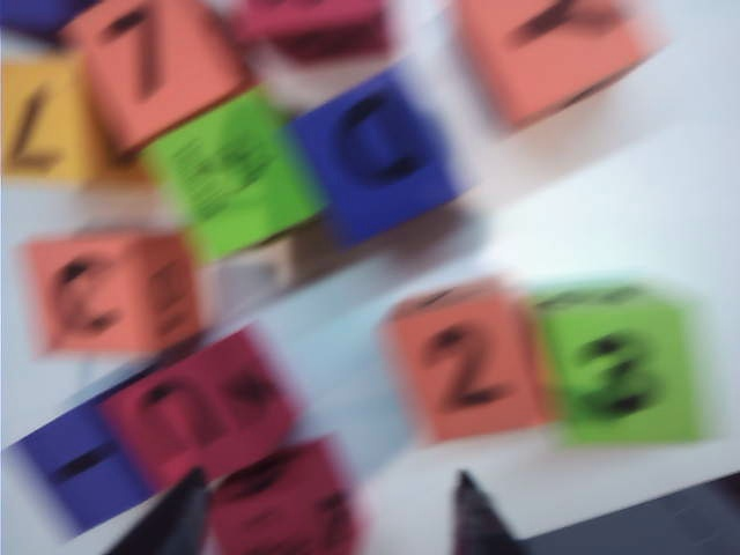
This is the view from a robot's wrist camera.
the green block at column 232, row 168 left/right from fingers - 1.8 inches left
the green block at column 232, row 168 ahead of fingertips along the approach axis - 4.8 inches
